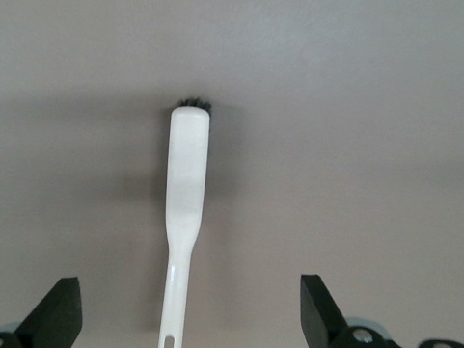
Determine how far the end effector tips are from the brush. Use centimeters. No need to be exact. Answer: Around 22 cm.
